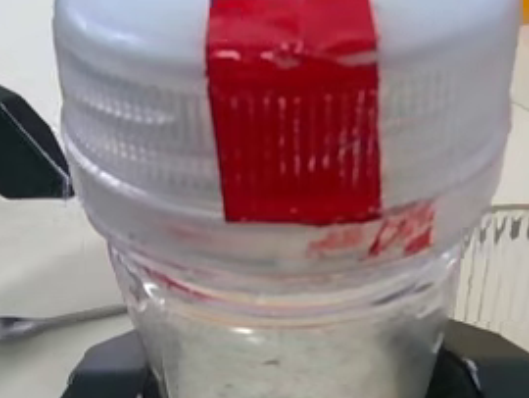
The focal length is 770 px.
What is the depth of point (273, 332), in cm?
6.6
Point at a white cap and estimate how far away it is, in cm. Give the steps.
Position in the image: (138, 200)
Edges: (63, 90), (508, 90)
Apparent size = 508 - 63 = 445 px
Real size ≈ 3.5 cm
Distance = focal length × real size / apparent size = 770 × 3.5 / 445 = 6.1 cm
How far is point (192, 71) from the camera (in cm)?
5.4
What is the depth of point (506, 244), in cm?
20.3
